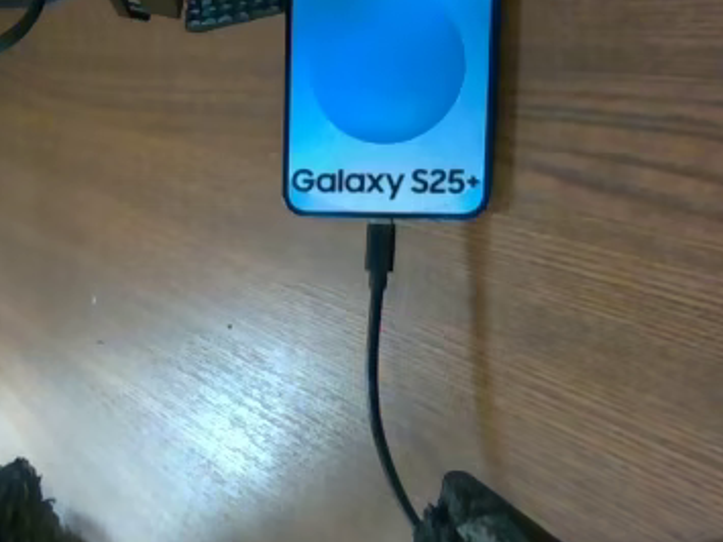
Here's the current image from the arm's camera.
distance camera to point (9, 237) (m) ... 0.516
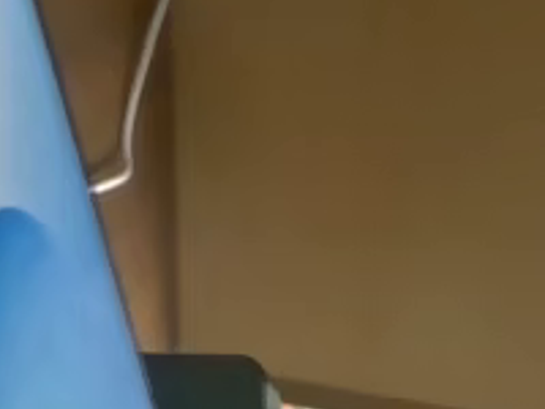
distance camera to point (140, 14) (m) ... 0.763
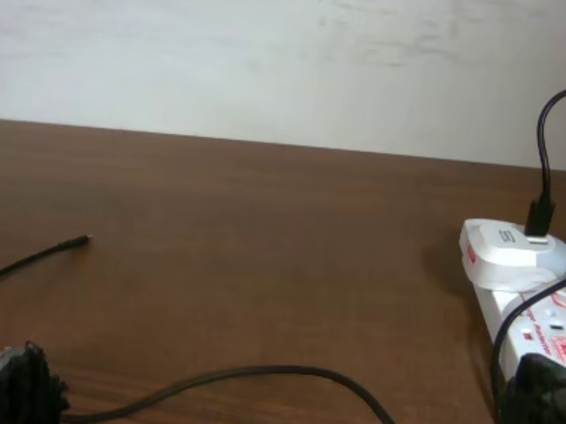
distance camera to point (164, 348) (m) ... 0.324
